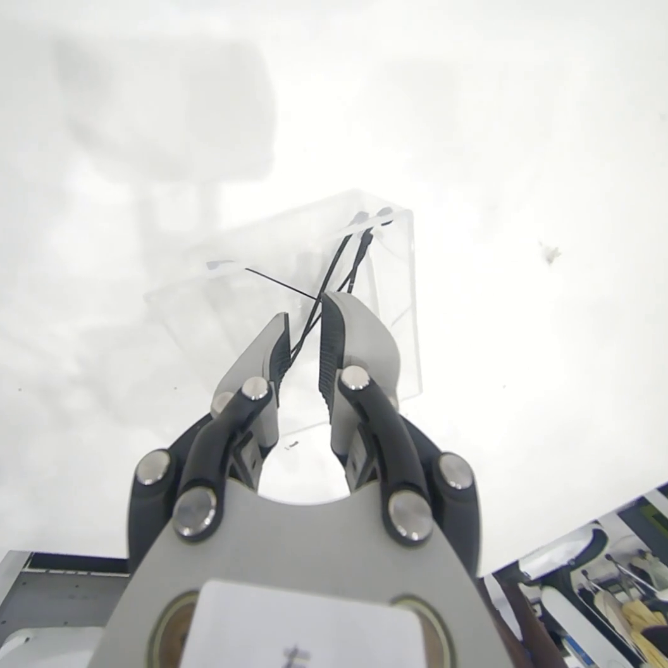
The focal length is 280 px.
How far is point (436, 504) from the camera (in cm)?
6.3
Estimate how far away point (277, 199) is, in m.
0.121
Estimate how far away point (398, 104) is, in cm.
11.1
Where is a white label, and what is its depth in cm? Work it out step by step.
Position in the image: (306, 626)
Edges: (191, 624), (422, 624)
Size in pixels = 422 - 191 = 231 px
Real size ≈ 3.5 cm
Distance from the camera = focal length · real size / size in pixels = 280 · 3.5 / 231 = 4.2 cm
